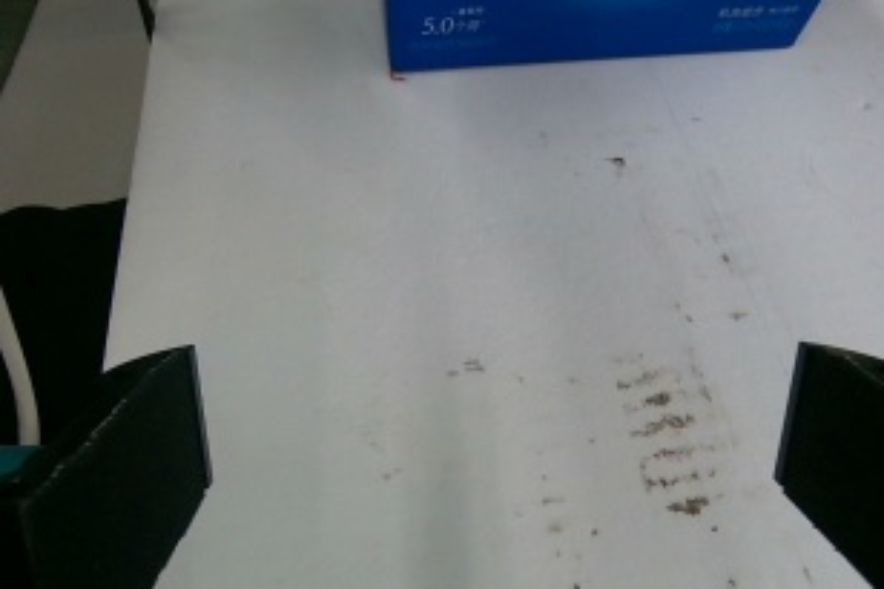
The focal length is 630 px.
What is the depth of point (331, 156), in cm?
33.4
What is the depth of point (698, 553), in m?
0.237
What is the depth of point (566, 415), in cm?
26.4
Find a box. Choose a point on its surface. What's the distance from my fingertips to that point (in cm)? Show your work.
Where the fingertips would meet: pixel (473, 365), depth ≈ 11.2 cm
Box: pixel (598, 21), depth ≈ 34.7 cm
Ahead = object depth - fingertip depth = 34.7 - 11.2 = 23.5 cm
Right of the fingertips ≈ 8.9 cm
Down from the fingertips ≈ -17.8 cm
Straight-line distance = sqrt(ahead^2 + right^2 + down^2) = sqrt(23.5^2 + 8.9^2 + (-17.8)^2) = 30.8 cm
